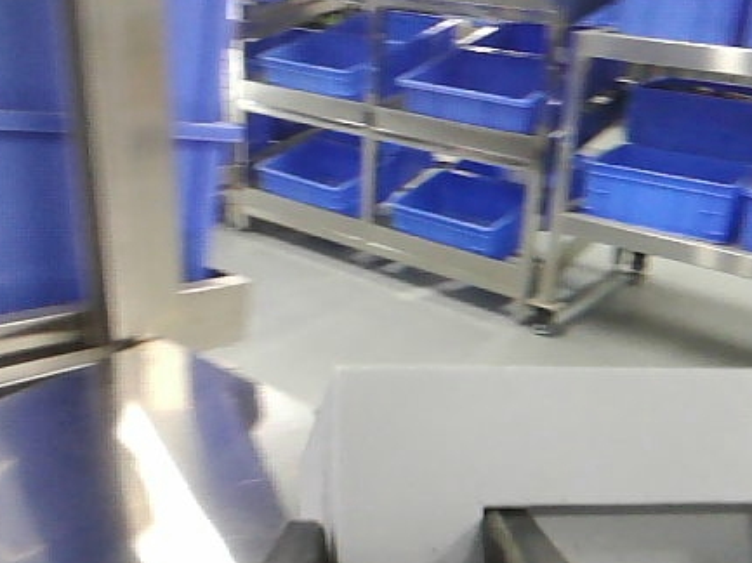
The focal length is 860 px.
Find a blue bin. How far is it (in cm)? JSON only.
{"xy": [636, 185], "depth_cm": 241.9}
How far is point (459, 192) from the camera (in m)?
3.078
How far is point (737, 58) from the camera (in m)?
2.155
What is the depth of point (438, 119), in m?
2.713
